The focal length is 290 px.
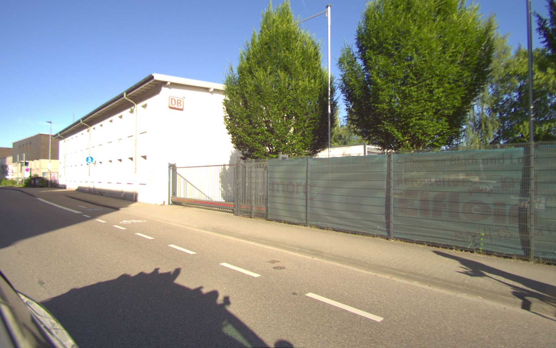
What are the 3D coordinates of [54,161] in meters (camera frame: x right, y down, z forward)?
(-32.87, -1.70, 43.24)

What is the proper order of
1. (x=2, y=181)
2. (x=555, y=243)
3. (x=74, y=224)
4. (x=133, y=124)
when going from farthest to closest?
1. (x=2, y=181)
2. (x=133, y=124)
3. (x=74, y=224)
4. (x=555, y=243)

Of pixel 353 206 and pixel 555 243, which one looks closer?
pixel 555 243

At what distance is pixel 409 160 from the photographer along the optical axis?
657cm

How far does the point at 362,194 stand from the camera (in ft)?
24.4

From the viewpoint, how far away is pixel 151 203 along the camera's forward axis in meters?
16.2

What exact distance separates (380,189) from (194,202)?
918 centimetres

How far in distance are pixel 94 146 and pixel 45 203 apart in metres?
7.68

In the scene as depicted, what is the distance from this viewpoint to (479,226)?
5637 mm

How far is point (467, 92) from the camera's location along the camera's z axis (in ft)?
22.1

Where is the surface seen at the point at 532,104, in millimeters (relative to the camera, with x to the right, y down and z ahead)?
(5224, -1338, 5829)

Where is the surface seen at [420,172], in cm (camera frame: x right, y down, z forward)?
(327, -2, 643)

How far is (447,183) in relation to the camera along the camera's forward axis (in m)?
6.01

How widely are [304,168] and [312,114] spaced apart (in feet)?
8.96

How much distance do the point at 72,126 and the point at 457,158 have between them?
110 ft

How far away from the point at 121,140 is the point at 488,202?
2091cm

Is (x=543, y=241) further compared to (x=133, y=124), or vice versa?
(x=133, y=124)

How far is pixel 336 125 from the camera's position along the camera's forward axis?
431 inches

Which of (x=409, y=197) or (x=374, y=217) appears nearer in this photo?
(x=409, y=197)

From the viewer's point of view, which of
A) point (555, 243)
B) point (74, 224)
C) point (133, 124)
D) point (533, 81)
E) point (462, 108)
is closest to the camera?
point (555, 243)

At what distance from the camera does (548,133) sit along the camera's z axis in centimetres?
2754

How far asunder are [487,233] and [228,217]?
7828mm

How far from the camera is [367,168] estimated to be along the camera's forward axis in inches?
288
